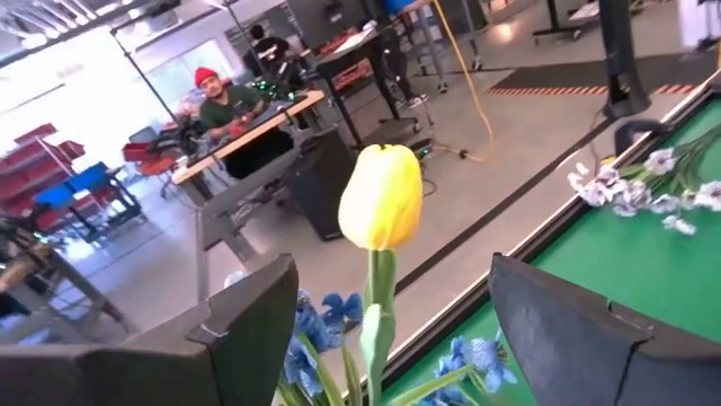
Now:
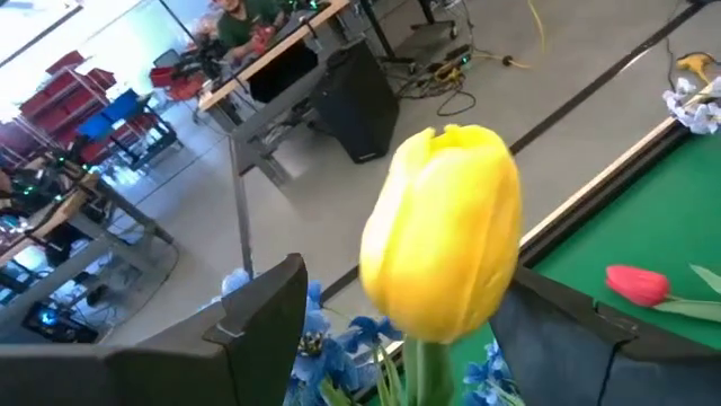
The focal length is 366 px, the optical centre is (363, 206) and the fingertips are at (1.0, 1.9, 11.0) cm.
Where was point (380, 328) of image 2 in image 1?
[346, 307]
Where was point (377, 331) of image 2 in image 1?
[342, 314]
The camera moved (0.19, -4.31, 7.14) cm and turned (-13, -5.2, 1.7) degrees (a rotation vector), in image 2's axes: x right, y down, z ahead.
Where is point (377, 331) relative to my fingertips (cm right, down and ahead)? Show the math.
In image 1: (342, 314)
Lens distortion: small
Without the rotation = (342, 314) rotated by (13, 5.2, -1.7) degrees = (377, 228)
Shift in y = 228 - 331 = -103 px
Pixels from centre = 228 - 206 = 22 px
Depth = (focal length * move down - pixels from centre * move ahead) / shift = (366 * (-4.31) - 22 * 7.14) / (-103) = (-1577.46 - 157.08) / (-103) = -1734.54 / (-103) = 16.8 cm
Right of the camera = (x - centre x) * depth / focal length = (377 - 363) * 16.8 / 366 = 0.6 cm
Down from the camera = (y - centre y) * depth / focal length = (331 - 206) * 16.8 / 366 = 5.7 cm
Offset = (right, down, depth) - fingertips = (0.6, 5.7, 16.8) - (1.0, 1.9, 11.0) = (-0.4, 3.8, 5.8) cm
Between the fingers? no
